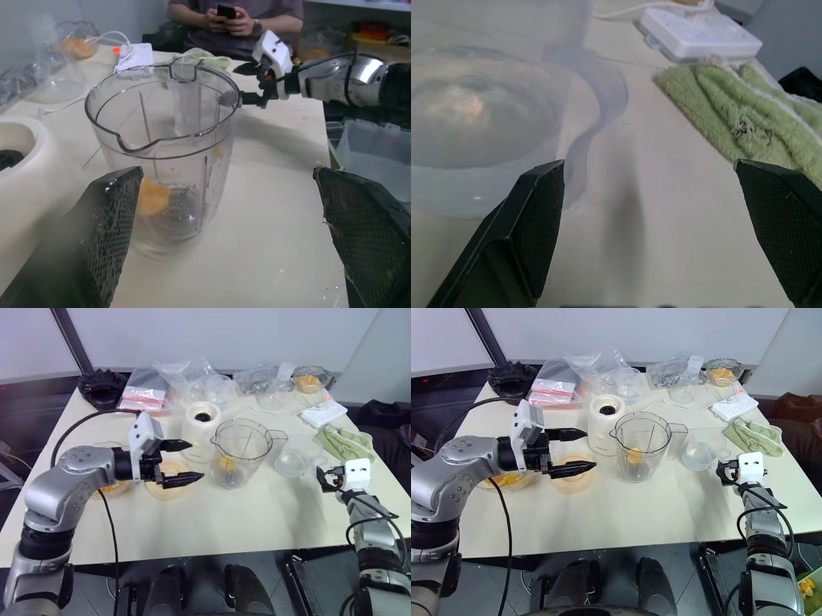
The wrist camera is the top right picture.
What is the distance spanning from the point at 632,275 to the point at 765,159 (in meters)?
0.165

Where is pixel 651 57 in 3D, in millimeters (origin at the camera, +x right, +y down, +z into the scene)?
(45, -116, 301)

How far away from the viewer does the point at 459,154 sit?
138 millimetres

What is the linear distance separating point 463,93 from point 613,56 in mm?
159

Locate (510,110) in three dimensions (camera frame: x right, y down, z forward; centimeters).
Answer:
(-7.0, -2.9, 17.1)

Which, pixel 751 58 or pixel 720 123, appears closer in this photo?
pixel 720 123

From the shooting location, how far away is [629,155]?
18.0 cm

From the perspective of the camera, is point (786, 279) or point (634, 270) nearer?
point (786, 279)

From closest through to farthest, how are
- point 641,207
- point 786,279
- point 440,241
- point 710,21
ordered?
point 786,279
point 440,241
point 641,207
point 710,21

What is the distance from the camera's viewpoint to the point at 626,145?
0.186 metres

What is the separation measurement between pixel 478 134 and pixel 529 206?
0.348ft

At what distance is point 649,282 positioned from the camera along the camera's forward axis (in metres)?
0.127

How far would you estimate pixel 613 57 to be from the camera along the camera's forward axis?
27.1cm

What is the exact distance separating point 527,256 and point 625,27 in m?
0.335

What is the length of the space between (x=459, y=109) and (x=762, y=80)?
0.302m

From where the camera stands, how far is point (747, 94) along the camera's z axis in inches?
9.50

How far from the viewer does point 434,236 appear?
109 millimetres

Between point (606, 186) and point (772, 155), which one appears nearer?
point (606, 186)

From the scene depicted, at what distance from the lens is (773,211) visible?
0.244ft

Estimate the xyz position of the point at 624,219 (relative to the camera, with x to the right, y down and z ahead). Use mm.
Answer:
(6, 38, 145)

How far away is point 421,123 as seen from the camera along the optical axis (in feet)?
0.468

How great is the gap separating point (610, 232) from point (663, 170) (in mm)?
66

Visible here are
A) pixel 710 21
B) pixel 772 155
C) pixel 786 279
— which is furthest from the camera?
pixel 710 21
